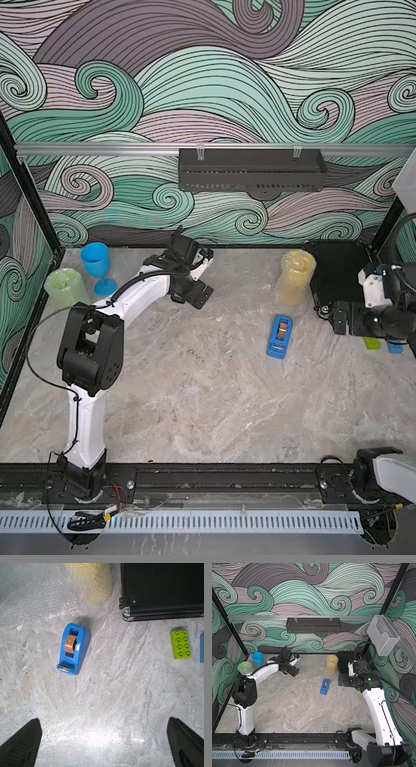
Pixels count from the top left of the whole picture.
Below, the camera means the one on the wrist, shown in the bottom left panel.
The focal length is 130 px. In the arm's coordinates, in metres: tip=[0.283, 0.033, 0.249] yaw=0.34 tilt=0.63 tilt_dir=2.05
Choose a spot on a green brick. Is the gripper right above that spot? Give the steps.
Green brick: pixel (180, 644)
Where the gripper would land: (111, 688)
Error right in the picture ≈ 0.164 m
Error up in the picture ≈ 0.102 m
Picture right, in the arm's axes = (cos(yaw), sin(yaw)) = (cos(0.34), sin(0.34)) = (0.943, 0.333)
Picture up, in the arm's axes = (-sin(yaw), cos(yaw)) = (-0.333, 0.943)
Move = error right * picture right + error up * picture up = 0.164 * (0.943, 0.333) + 0.102 * (-0.333, 0.943) = (0.121, 0.151) m
Target = tip + move = (0.283, 0.033) + (0.121, 0.151) = (0.404, 0.184) m
Length of the move = sqrt(0.121^2 + 0.151^2) = 0.193 m
Lined up (within 0.02 m)? 0.193 >= 0.02, so no
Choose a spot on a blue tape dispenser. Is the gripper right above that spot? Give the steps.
Blue tape dispenser: pixel (74, 648)
Where the gripper would land: (111, 688)
Error right in the picture ≈ -0.090 m
Error up in the picture ≈ 0.089 m
Picture right, in the arm's axes = (cos(yaw), sin(yaw)) = (cos(0.34), sin(0.34)) = (0.943, 0.333)
Picture up, in the arm's axes = (-sin(yaw), cos(yaw)) = (-0.333, 0.943)
Move = error right * picture right + error up * picture up = -0.090 * (0.943, 0.333) + 0.089 * (-0.333, 0.943) = (-0.115, 0.054) m
Target = tip + move = (0.283, 0.033) + (-0.115, 0.054) = (0.168, 0.087) m
Length of the move = sqrt((-0.115)^2 + 0.054^2) = 0.127 m
Lined up (within 0.02 m)? 0.127 >= 0.02, so no
